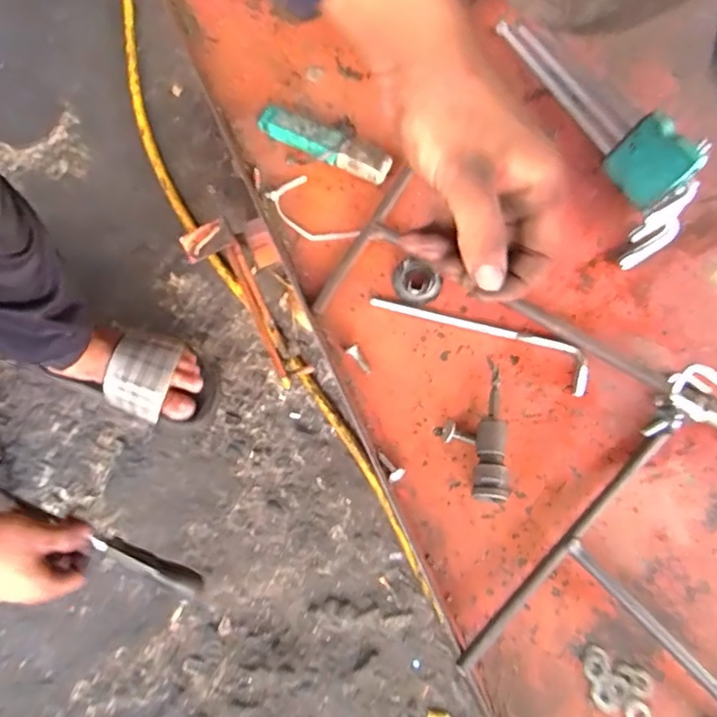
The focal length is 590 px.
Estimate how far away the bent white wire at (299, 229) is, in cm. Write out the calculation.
Edges: (292, 179), (351, 239)
Physical size parallel to the image plane ~ 6.1 cm
Apparent size = sqrt((351 - 292)**2 + (239 - 179)**2) = 84 px
Distance = focal length * physical size / apparent size = 590 * 6.1 / 84 = 42.8 cm
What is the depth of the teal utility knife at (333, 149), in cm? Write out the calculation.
Edges: (260, 113), (390, 170)
Physical size parallel to the image plane ~ 10.4 cm
Apparent size = sqrt((390 - 260)**2 + (170 - 113)**2) = 142 px
Distance = focal length * physical size / apparent size = 590 * 10.4 / 142 = 43.2 cm
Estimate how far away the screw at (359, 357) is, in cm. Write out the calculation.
Edges: (350, 345), (366, 374)
Physical size parallel to the image plane ~ 2.2 cm
Apparent size = sqrt((366 - 350)**2 + (374 - 345)**2) = 33 px
Distance = focal length * physical size / apparent size = 590 * 2.2 / 33 = 39.3 cm
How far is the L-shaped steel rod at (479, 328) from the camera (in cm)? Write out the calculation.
Edges: (371, 298), (584, 394)
Physical size parallel to the image plane ~ 15.9 cm
Apparent size = sqrt((584 - 371)**2 + (394 - 298)**2) = 234 px
Distance = focal length * physical size / apparent size = 590 * 15.9 / 234 = 40.1 cm
